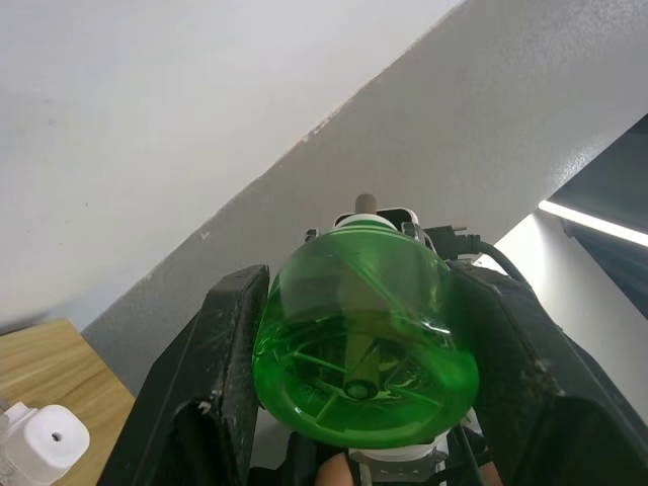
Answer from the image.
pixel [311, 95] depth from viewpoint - 571 millimeters
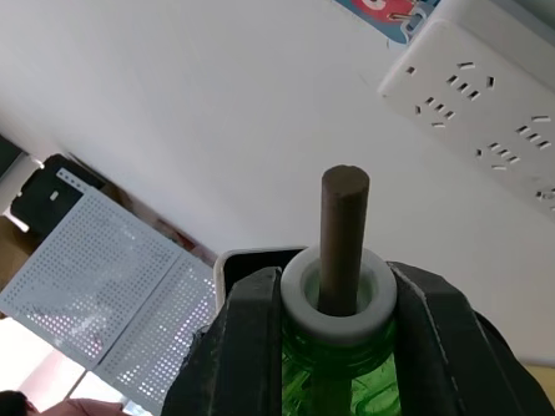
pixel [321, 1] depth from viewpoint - 253 millimeters
